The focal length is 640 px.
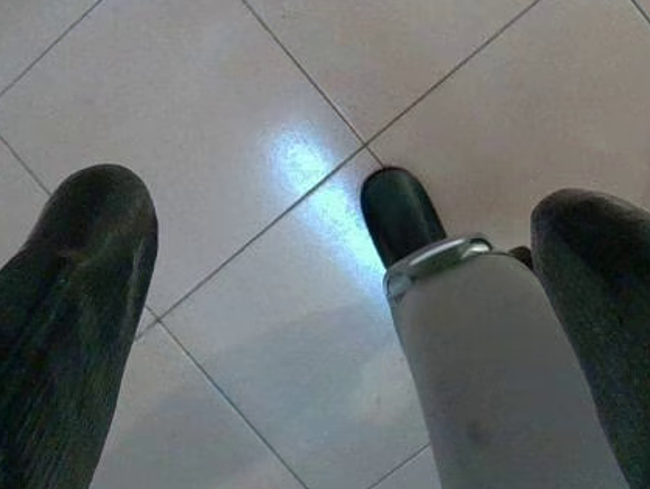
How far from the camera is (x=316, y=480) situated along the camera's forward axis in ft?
2.32

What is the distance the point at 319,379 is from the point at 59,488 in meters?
0.62

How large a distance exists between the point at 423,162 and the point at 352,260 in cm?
12.4

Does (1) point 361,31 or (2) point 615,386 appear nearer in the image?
(2) point 615,386

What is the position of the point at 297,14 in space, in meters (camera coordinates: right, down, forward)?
(-0.026, -0.227, 0.602)

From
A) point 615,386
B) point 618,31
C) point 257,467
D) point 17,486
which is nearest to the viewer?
point 17,486

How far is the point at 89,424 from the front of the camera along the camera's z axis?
0.08m

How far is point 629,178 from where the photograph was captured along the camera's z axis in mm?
614

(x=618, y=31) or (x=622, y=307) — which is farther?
(x=618, y=31)

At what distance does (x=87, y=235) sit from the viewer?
0.08m

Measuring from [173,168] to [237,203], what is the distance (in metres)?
0.07

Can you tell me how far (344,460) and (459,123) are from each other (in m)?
0.38

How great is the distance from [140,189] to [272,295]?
1.868 feet

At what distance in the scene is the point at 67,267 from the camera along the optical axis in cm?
7.2

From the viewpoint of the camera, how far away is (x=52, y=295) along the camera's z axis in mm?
68

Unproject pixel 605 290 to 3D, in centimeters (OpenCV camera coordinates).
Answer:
(3.6, 0.6, 8.2)

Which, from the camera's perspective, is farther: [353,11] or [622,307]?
[353,11]

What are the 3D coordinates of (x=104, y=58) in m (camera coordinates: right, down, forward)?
(-0.225, -0.190, 0.623)

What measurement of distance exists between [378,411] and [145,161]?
361 millimetres

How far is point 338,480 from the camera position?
705 mm

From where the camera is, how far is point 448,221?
639 millimetres

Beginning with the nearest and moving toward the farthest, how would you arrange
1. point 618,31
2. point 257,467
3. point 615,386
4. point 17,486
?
point 17,486 → point 615,386 → point 618,31 → point 257,467

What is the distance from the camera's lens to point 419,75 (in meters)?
0.61
